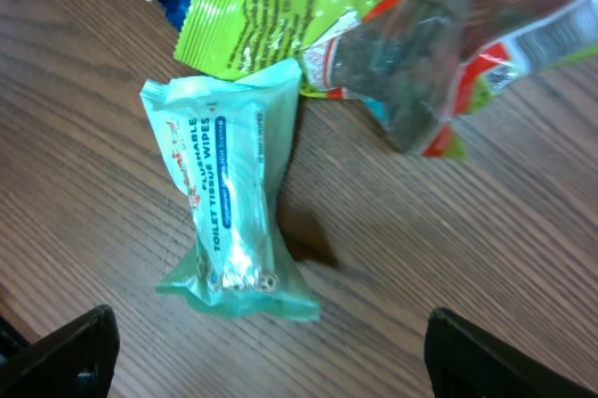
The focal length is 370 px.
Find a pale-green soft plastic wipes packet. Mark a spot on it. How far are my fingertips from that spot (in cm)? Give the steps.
Where the fingertips would meet: at (268, 326), depth ≈ 9.5 cm
Pale-green soft plastic wipes packet: at (223, 122), depth ≈ 15.7 cm
Ahead = object depth - fingertip depth = 15.7 - 9.5 = 6.2 cm
Right of the fingertips ≈ -1.9 cm
Down from the fingertips ≈ -6.4 cm
Straight-line distance = √(ahead² + right² + down²) = √(6.2² + (-1.9)² + (-6.4)²) = 9.1 cm
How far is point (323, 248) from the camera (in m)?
0.205
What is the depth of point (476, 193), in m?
0.183
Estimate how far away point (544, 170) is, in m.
0.174
